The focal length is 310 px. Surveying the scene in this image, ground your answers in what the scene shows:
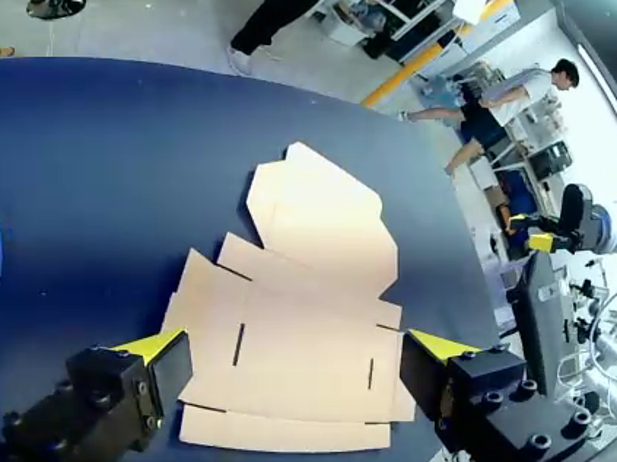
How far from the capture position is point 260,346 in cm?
29.2

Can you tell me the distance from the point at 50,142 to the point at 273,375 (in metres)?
0.33

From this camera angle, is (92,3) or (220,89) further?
(92,3)

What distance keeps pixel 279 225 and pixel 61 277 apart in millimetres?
244

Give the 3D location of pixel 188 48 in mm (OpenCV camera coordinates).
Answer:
(-665, -1025, 1418)

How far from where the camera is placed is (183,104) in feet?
1.11

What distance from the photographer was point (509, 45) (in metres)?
3.22

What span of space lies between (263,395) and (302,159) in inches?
12.28

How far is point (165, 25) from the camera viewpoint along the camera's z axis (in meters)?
1.37

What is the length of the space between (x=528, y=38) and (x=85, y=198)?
538.5cm

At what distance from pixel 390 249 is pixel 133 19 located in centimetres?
182.7

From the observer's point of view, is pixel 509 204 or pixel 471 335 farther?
pixel 509 204

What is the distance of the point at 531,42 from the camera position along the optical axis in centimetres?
316.4

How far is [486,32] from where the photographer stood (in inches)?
119.27

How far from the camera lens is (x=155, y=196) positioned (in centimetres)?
28.0

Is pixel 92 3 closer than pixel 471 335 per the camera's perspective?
No

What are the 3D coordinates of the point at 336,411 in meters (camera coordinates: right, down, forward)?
(0.034, 0.212, 0.315)

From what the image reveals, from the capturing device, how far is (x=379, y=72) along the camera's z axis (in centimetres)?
292.6

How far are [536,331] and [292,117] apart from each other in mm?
1355

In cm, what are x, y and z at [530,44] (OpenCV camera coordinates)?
(351.8, -287.9, 321.0)

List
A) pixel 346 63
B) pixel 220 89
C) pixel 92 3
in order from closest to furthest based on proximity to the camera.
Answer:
pixel 220 89
pixel 92 3
pixel 346 63

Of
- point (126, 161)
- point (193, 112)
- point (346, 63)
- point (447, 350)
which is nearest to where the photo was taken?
point (447, 350)

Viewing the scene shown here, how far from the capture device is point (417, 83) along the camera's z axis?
3.64 meters
